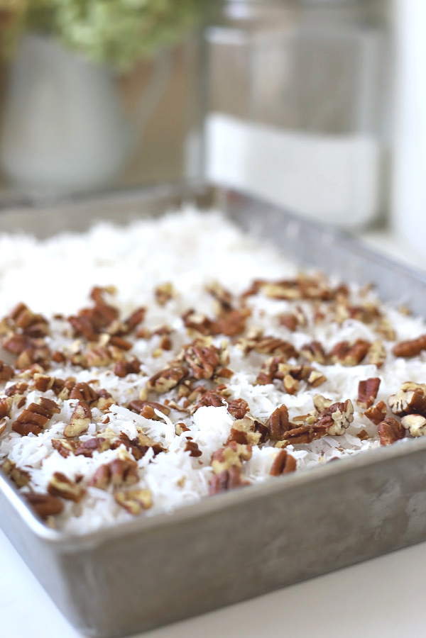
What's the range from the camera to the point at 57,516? About 0.425 m
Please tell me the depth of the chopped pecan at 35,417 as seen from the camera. About 0.481 m
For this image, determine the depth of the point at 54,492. About 0.428 m
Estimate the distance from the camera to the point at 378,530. About 0.440 m
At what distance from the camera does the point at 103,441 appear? About 0.459 m
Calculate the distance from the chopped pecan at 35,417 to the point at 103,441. About 0.037 m
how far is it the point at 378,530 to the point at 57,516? About 0.116 m
